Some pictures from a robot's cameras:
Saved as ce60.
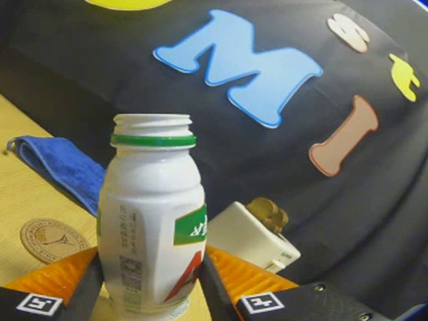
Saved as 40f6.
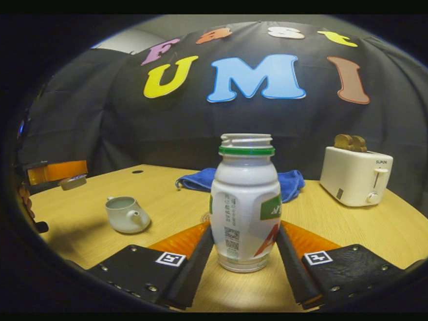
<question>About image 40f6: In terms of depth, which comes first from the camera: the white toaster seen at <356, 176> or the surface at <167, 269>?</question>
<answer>the surface at <167, 269></answer>
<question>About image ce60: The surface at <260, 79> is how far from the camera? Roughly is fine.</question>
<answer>~55 cm</answer>
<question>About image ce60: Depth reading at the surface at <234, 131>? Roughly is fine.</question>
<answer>~56 cm</answer>
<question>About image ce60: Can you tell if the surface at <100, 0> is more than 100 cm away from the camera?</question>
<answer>no</answer>
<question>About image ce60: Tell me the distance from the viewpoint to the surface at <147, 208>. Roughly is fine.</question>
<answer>~10 cm</answer>
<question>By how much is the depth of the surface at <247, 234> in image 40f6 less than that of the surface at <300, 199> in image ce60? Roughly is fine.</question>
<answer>49 cm</answer>
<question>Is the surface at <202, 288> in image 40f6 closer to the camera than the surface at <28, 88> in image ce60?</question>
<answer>yes</answer>
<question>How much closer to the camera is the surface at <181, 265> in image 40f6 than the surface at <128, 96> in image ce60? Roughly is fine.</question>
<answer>46 cm</answer>
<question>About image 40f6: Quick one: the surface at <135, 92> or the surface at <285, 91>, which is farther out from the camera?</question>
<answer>the surface at <135, 92></answer>
